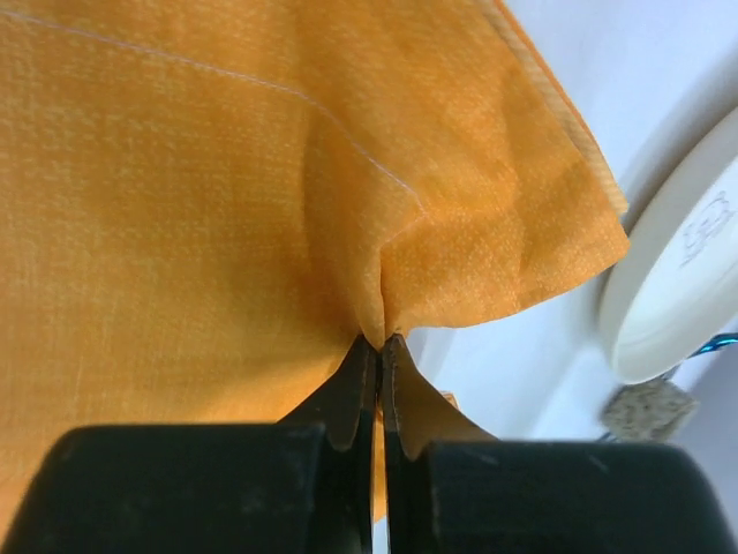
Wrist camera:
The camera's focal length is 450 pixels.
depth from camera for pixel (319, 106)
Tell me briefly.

The camera is 104 millimetres from pixel (319, 106).

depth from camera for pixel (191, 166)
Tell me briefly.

The camera is 99 millimetres from pixel (191, 166).

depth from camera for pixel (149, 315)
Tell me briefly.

The camera is 112 millimetres from pixel (149, 315).

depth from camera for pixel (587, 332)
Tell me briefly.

The camera is 262 millimetres from pixel (587, 332).

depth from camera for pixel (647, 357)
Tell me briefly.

The camera is 309 millimetres from pixel (647, 357).

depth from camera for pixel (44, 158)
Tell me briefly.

The camera is 84 millimetres from pixel (44, 158).

